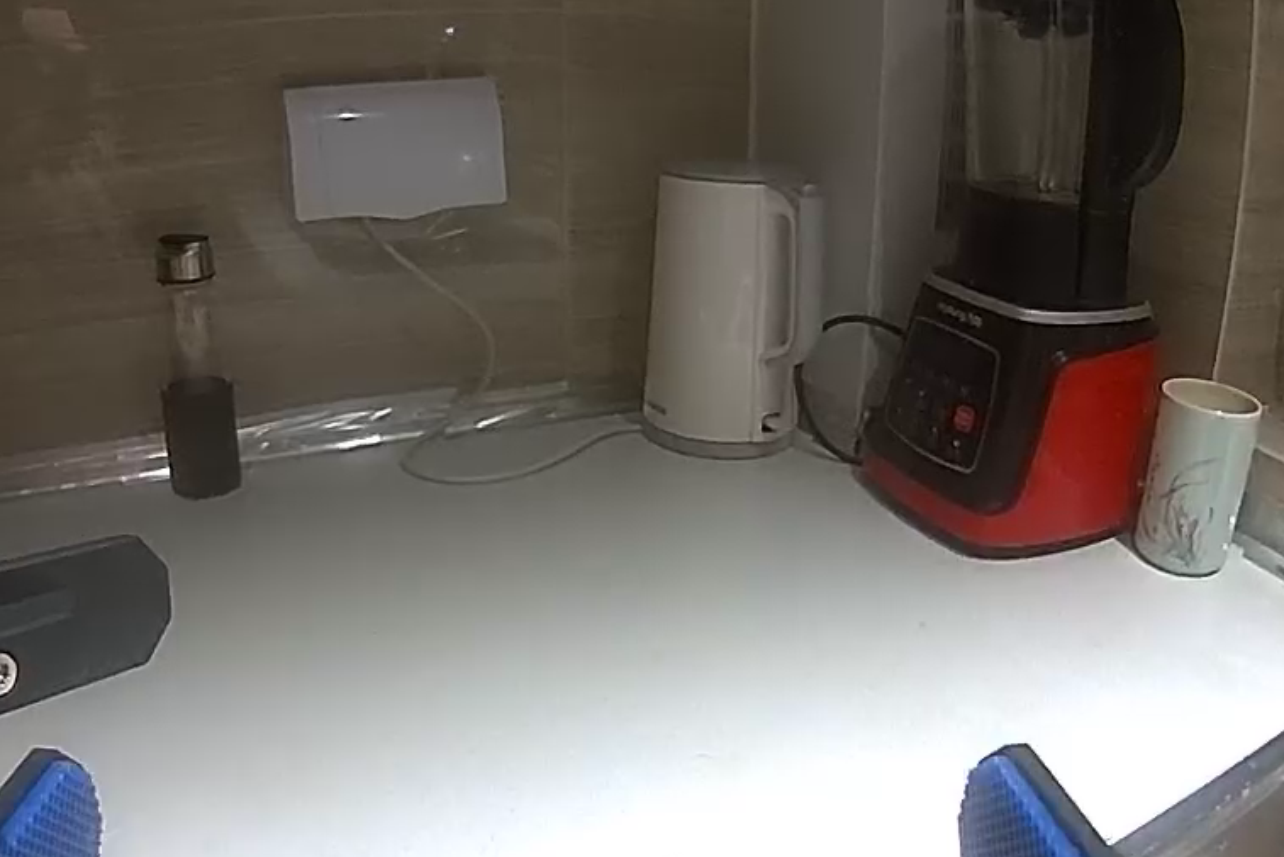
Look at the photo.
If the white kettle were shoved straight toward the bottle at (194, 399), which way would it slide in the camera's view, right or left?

left

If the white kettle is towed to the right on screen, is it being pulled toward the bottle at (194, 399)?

no

